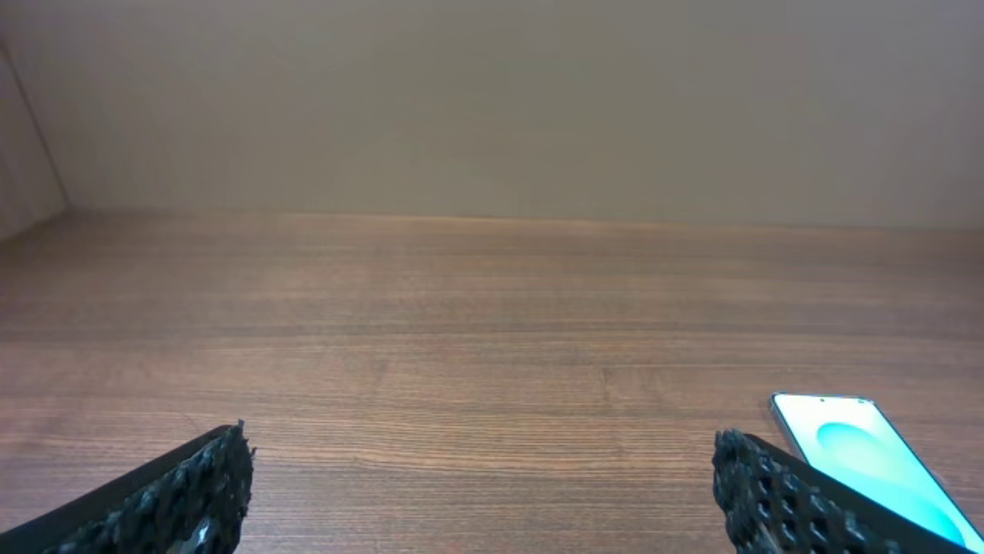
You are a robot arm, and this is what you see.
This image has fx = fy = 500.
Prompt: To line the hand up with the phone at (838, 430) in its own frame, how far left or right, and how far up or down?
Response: right: 225 mm; down: 158 mm

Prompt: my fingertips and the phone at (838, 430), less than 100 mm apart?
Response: no

